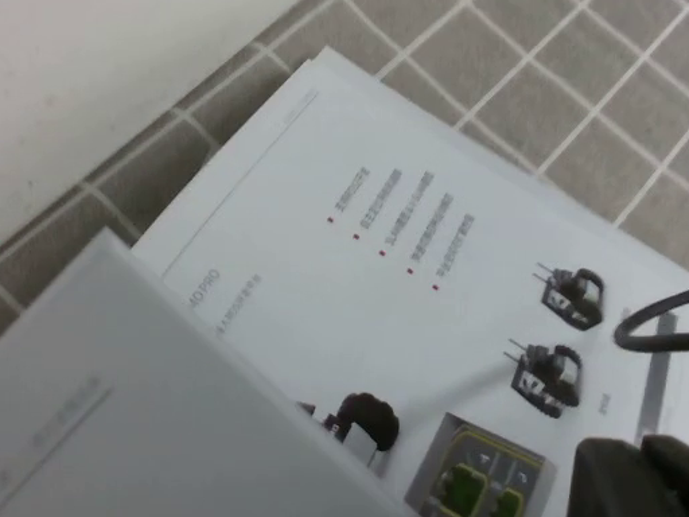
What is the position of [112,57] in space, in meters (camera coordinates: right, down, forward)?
(-0.074, -0.064, 0.263)

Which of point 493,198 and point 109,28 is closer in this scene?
point 109,28

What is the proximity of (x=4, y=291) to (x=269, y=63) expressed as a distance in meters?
0.16

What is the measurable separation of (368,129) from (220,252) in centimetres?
10.7

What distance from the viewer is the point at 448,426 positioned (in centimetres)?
28.1

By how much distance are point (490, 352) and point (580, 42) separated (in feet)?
0.69

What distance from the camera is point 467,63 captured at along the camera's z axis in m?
0.41

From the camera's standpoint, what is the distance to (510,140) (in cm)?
39.7

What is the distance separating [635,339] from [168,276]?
18.8 cm

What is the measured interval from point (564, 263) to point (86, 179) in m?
0.20

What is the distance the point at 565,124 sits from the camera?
1.346 ft

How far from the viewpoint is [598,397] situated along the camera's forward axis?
0.31 metres

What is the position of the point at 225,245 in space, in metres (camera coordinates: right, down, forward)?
(-0.043, -0.005, 0.293)

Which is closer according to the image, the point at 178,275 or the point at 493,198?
the point at 178,275

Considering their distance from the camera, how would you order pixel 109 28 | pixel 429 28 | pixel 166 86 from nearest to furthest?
pixel 109 28, pixel 166 86, pixel 429 28

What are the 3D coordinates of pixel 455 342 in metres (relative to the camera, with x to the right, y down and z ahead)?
(0.041, 0.031, 0.301)

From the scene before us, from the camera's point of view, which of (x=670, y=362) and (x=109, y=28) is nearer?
(x=109, y=28)

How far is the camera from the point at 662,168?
1.351 feet

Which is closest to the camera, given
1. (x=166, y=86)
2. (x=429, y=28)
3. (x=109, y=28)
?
(x=109, y=28)

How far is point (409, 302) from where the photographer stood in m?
0.31

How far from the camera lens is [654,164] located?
412 mm

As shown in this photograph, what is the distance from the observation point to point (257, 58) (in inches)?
14.84

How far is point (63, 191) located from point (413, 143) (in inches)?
6.05
